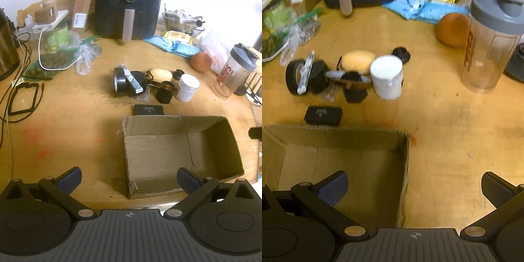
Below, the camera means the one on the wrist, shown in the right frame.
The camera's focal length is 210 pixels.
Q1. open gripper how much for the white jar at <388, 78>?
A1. Best guess: 51 millimetres.

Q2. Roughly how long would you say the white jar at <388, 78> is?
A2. Around 78 millimetres long.

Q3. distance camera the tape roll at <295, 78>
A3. 320 millimetres from the camera.

